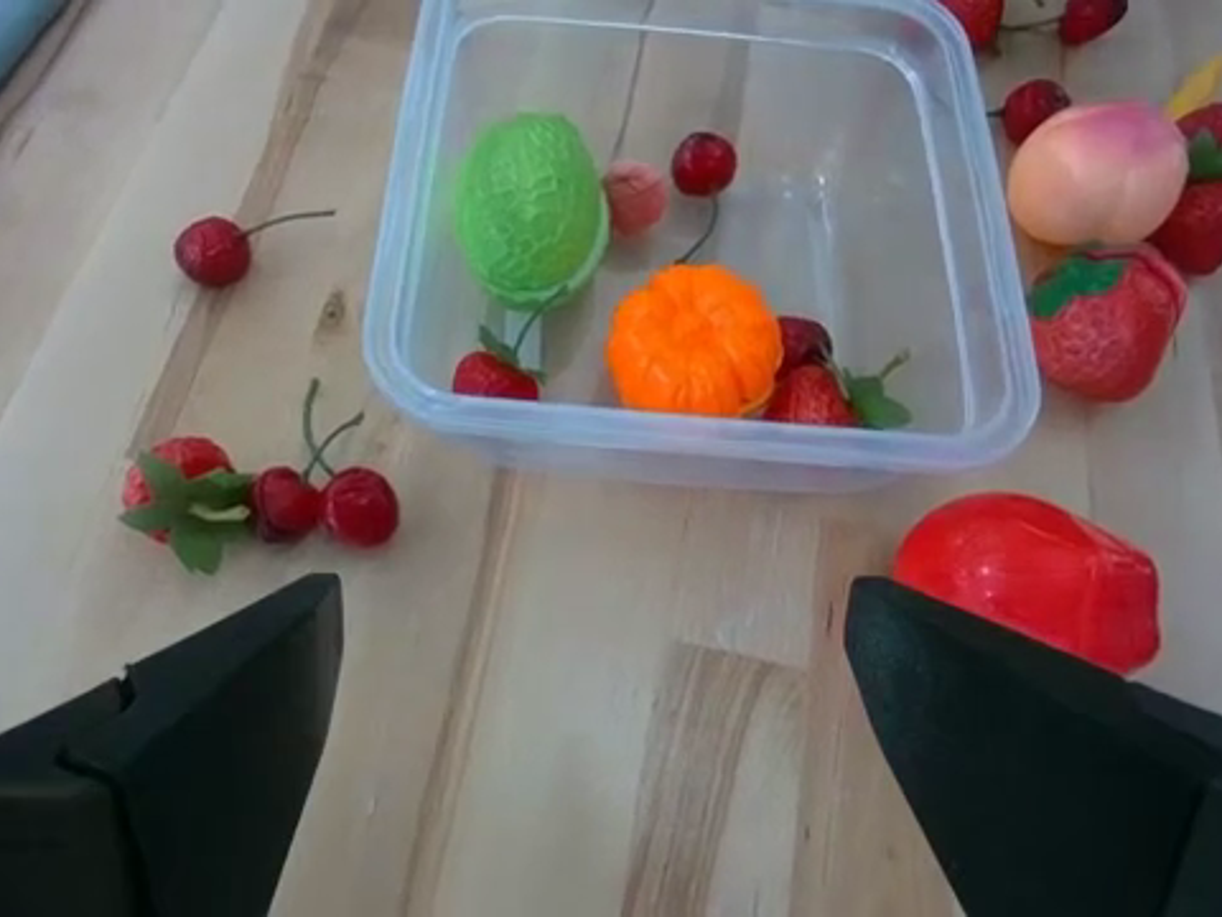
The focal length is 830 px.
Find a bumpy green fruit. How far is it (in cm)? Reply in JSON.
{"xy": [530, 210], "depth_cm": 24.4}
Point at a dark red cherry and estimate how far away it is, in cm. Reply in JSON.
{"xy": [703, 166], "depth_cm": 29.2}
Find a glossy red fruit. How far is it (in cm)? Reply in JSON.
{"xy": [1029, 574], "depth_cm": 20.3}
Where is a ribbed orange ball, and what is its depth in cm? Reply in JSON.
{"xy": [693, 342], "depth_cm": 23.8}
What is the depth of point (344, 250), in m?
0.29
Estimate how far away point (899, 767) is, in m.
0.10
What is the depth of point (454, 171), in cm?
26.5
